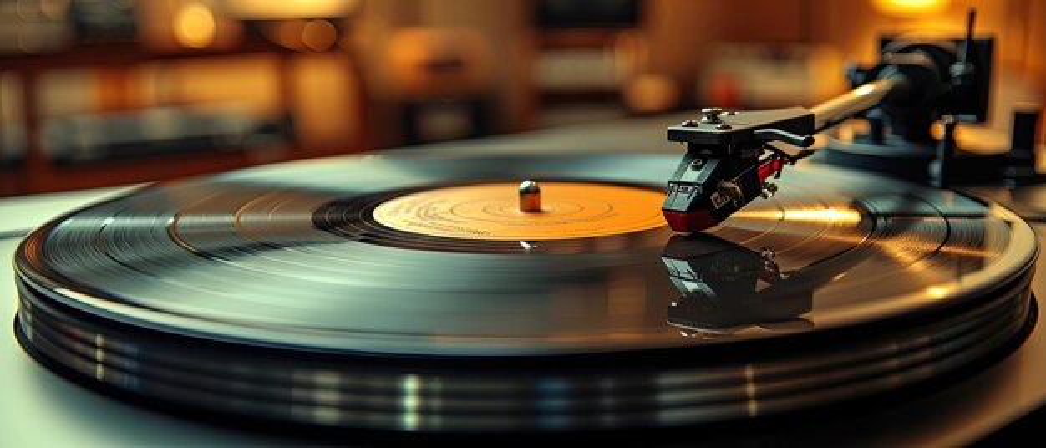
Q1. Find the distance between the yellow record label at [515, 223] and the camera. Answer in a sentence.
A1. Looking through the camera, the yellow record label at [515, 223] is about 0.631 m away.

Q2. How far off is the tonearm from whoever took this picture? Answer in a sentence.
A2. The tonearm sits 0.566 m from the camera.

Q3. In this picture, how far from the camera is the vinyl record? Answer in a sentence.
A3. Seen from the camera, the vinyl record lies at a depth of 0.499 m.

